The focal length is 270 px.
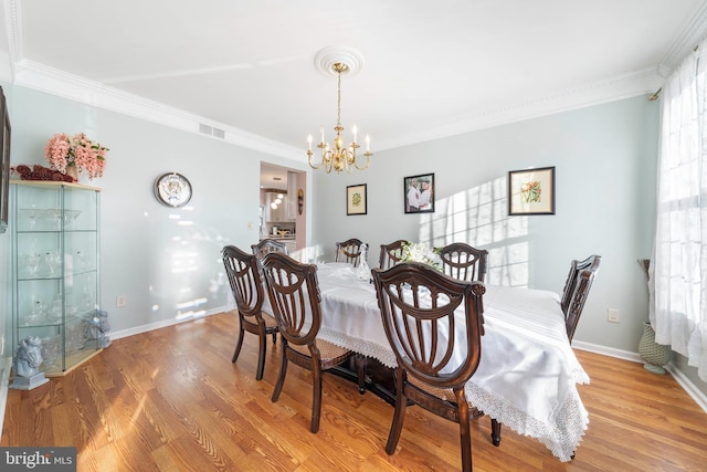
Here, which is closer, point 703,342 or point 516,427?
point 516,427

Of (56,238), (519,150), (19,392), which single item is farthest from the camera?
(519,150)

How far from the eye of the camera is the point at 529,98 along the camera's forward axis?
2873 mm

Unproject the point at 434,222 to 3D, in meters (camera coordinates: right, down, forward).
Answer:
(1.07, -0.17, 3.62)

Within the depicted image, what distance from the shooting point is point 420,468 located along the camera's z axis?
4.51 ft

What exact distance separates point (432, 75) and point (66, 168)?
330 cm

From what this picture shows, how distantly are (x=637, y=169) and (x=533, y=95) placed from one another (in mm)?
1155

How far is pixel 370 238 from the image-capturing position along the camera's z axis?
4.25 metres

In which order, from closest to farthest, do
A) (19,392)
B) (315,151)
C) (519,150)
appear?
(19,392) → (519,150) → (315,151)

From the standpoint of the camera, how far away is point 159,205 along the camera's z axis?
3201 millimetres

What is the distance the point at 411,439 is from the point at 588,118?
3.20m

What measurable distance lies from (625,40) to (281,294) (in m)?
3.04

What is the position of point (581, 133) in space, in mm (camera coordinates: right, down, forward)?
(2237, -1007, 2695)

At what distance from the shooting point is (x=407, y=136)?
12.8 ft

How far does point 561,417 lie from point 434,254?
3.88 feet

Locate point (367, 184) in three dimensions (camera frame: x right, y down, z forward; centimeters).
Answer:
(22, -81, 431)

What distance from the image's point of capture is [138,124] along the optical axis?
9.93ft

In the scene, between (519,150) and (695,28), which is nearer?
(695,28)

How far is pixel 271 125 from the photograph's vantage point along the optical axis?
3674 millimetres

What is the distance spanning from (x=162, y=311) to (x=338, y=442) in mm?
2790

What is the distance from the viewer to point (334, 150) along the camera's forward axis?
8.00ft

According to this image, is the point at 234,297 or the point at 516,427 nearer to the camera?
the point at 516,427

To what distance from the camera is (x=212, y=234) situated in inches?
145
